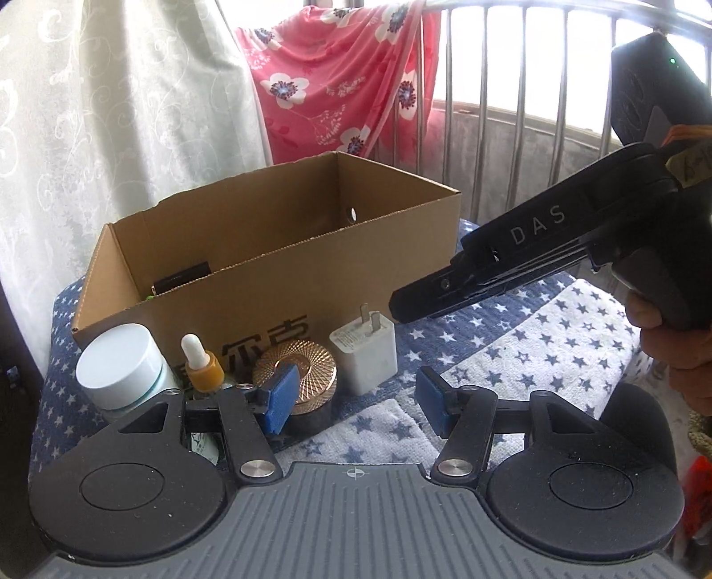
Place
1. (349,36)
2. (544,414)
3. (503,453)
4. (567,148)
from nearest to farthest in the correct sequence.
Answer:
1. (544,414)
2. (503,453)
3. (567,148)
4. (349,36)

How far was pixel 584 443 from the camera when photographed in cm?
6.0

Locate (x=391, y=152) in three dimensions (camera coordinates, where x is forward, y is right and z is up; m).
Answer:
(1.395, 0.152, 0.637)

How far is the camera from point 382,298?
26.9 cm

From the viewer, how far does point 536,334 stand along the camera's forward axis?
272mm

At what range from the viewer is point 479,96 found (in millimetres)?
919

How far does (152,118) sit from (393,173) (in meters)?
0.831

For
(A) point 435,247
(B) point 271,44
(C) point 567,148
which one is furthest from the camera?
(B) point 271,44

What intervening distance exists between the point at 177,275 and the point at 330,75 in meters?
1.224

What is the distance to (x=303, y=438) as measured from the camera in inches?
8.26

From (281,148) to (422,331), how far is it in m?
1.325

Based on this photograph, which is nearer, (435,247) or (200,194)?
(435,247)

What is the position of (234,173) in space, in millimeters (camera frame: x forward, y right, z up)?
(1053, -427, 423)

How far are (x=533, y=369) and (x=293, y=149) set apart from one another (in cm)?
138.6

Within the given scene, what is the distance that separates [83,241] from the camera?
463 mm

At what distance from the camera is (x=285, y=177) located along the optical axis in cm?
38.3

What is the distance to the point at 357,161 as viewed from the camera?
37.0 cm

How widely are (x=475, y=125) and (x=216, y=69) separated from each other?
90.3 centimetres

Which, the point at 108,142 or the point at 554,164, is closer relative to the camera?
the point at 108,142

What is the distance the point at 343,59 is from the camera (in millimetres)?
1144

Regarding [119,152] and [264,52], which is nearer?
[119,152]

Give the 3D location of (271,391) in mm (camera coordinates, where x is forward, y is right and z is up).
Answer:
(107, -29, -33)

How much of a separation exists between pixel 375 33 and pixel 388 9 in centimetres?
12.3
